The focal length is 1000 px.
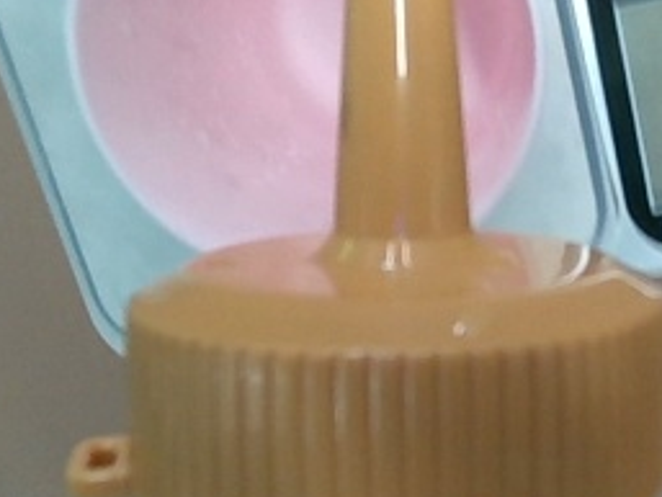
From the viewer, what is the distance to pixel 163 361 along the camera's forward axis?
8.0cm

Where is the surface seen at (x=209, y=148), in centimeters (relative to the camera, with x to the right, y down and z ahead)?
(-2.9, -2.5, 26.1)

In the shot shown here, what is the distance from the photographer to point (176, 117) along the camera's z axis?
10.24 inches

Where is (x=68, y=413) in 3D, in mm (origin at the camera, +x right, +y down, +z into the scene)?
(-84, 54, 345)

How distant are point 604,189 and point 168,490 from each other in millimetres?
184

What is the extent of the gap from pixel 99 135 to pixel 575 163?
12.1 centimetres

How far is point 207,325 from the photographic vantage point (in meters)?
0.080

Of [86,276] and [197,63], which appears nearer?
[197,63]

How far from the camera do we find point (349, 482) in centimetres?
7.2

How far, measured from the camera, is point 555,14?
0.236 meters

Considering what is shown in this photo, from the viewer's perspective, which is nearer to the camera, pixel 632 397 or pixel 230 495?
pixel 230 495

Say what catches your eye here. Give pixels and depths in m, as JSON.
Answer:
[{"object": "pink cup", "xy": [300, 14], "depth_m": 0.250}, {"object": "sauce", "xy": [387, 480], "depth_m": 0.071}]

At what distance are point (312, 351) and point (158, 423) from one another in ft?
0.051

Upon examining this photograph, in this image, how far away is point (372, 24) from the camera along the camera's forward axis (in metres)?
0.105

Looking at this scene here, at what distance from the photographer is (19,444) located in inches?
13.93

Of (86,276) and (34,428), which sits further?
(34,428)

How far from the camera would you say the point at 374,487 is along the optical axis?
7.2cm
